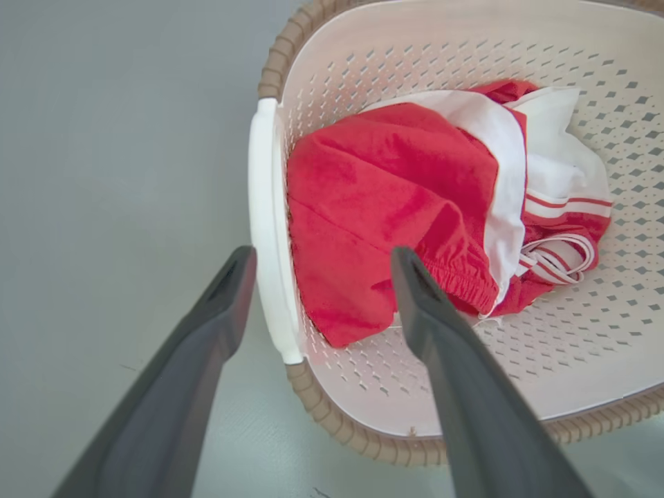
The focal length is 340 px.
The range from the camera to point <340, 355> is 201 millimetres.
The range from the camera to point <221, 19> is 249 millimetres.
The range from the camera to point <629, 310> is 217 millimetres.
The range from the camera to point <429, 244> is 200 millimetres.
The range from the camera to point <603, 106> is 224 millimetres.
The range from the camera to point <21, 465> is 234 millimetres.
